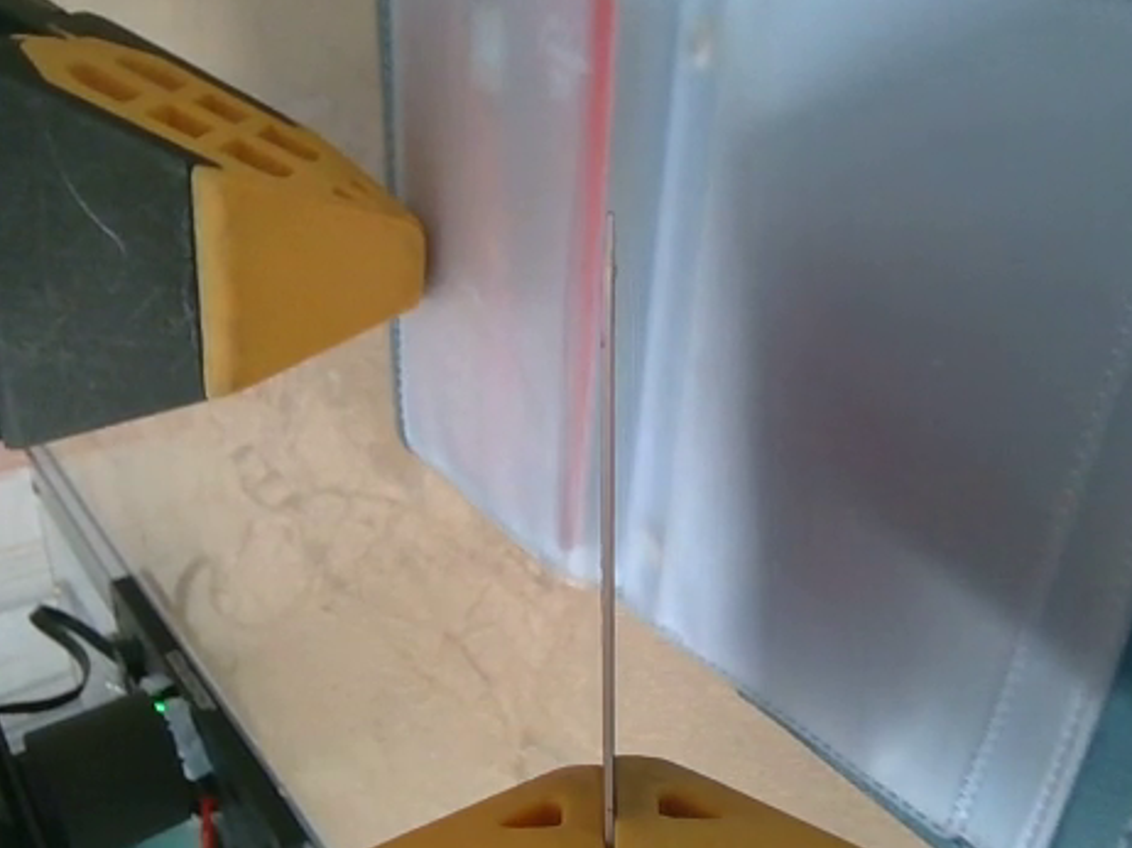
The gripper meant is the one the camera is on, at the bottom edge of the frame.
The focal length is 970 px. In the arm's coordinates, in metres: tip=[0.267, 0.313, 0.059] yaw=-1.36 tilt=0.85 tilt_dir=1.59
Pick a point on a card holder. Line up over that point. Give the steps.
Card holder: at (944, 202)
Where the gripper would land: (898, 642)
Error right in the image ≈ 0.002 m
Error up in the image ≈ 0.055 m
Image right, in the arm's axes = (cos(yaw), sin(yaw)) = (cos(-1.36), sin(-1.36)) = (0.209, -0.978)
Image up, in the arm's axes = (-sin(yaw), cos(yaw)) = (0.978, 0.209)
Move = error right × image right + error up × image up = 0.002 × (0.209, -0.978) + 0.055 × (0.978, 0.209) = (0.054, 0.010) m
New position = tip + move = (0.267, 0.313) + (0.054, 0.010) = (0.321, 0.323) m
Distance to move = √(0.054² + 0.010²) = 0.055 m
Lined up to begin with (within 0.02 m)? 0.055 ≥ 0.02, so no
